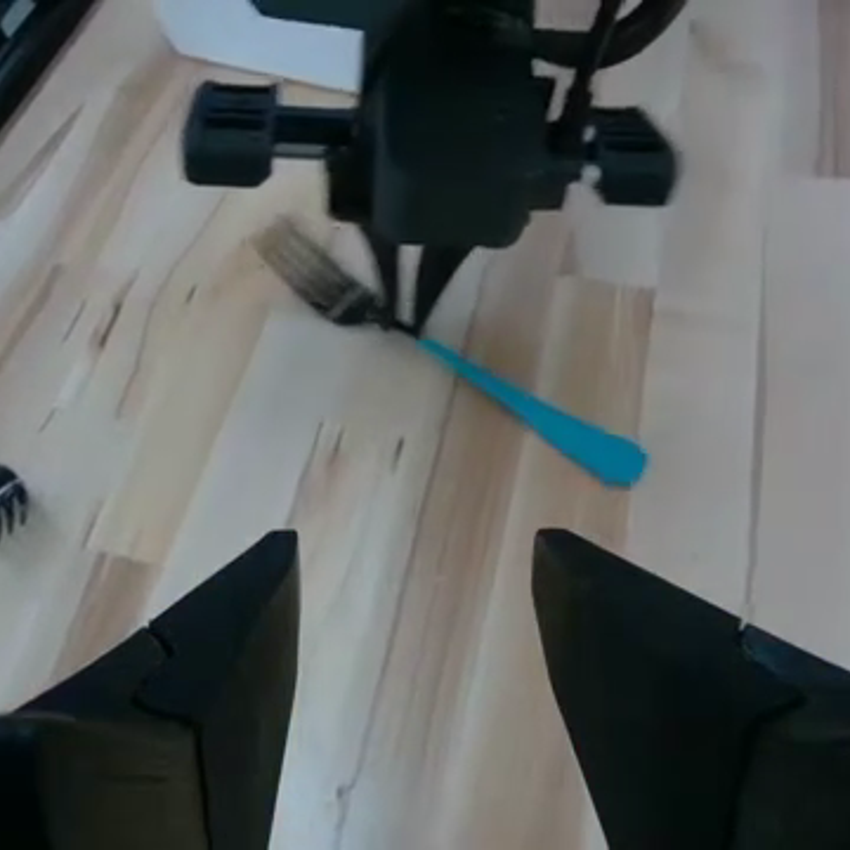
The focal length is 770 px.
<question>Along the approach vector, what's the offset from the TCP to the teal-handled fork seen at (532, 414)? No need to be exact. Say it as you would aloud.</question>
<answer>Twenty-one centimetres</answer>
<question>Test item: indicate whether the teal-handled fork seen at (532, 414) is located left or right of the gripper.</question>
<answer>Right</answer>
